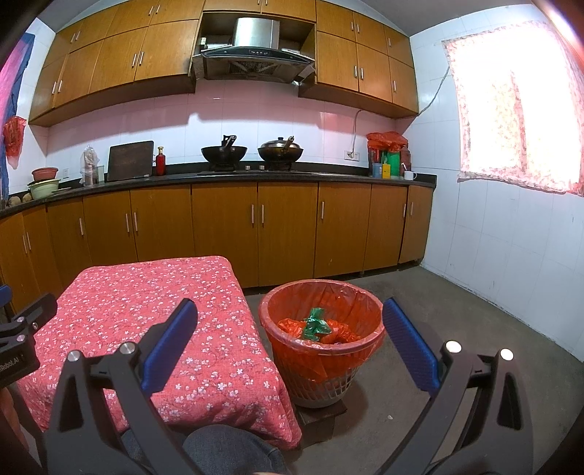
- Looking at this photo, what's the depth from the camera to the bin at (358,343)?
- Around 35 cm.
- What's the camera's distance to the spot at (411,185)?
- Around 157 cm.
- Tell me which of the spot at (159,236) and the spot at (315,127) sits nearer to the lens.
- The spot at (159,236).
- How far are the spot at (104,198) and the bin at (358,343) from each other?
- Around 141 cm.
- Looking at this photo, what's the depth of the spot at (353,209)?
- Around 147 cm.
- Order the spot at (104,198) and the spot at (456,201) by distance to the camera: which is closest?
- The spot at (104,198).
